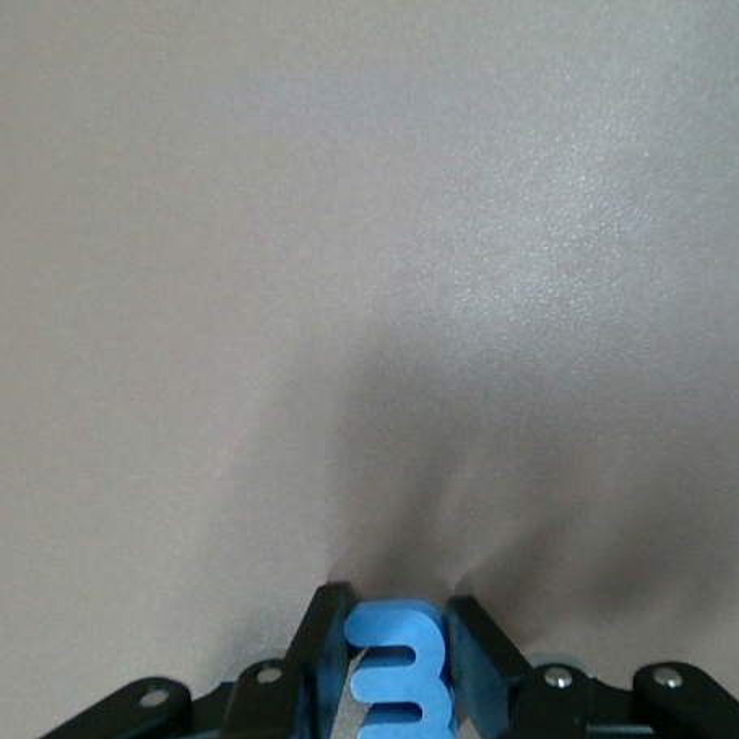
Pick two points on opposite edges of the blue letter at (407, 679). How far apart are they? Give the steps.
Physical span ≈ 2.3 cm
Edges: (349, 685), (448, 676)
Span in pixels = √((448 - 349)² + (685 - 676)²) = 99 px
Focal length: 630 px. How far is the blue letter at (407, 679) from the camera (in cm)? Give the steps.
Distance from the camera = focal length · physical span / span in pixels = 630 · 2.3 / 99 = 14.6 cm
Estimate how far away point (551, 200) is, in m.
0.146
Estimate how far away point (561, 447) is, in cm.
14.8
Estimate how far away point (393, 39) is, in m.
0.150
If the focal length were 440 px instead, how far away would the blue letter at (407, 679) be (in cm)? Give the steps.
Distance from the camera = focal length · physical span / span in pixels = 440 · 2.3 / 99 = 10.2 cm
